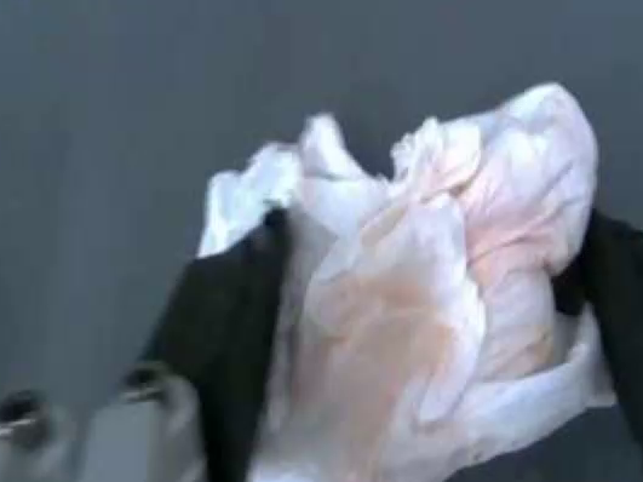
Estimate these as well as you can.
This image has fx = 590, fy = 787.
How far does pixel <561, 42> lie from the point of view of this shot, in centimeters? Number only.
14.0
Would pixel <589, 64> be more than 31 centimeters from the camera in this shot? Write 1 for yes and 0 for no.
0
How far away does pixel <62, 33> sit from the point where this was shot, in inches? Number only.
6.3
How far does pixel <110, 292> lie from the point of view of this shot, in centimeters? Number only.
13.4
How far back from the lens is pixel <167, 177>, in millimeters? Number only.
142
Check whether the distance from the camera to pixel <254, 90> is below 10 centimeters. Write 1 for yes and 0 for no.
0
